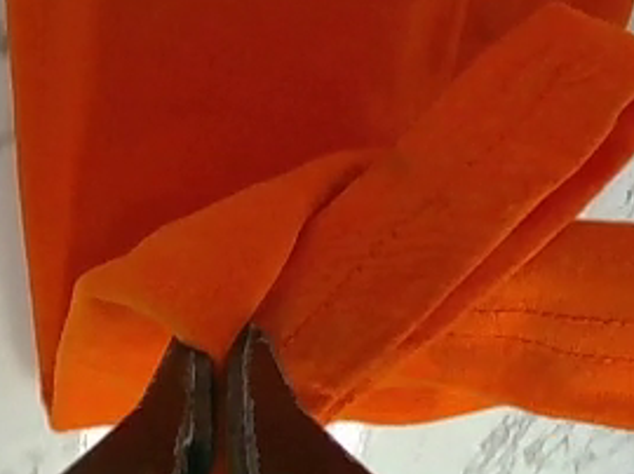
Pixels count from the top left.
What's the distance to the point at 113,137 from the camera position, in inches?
The camera is 9 inches from the point at 113,137.
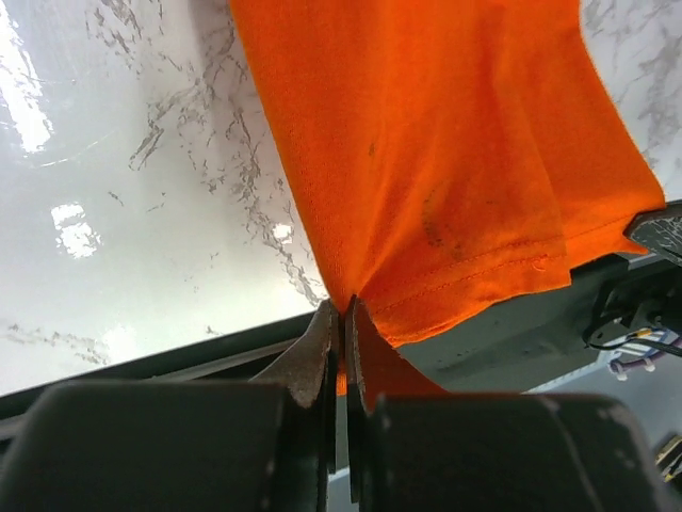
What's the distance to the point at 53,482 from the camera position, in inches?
The camera is 1 inch from the point at 53,482.
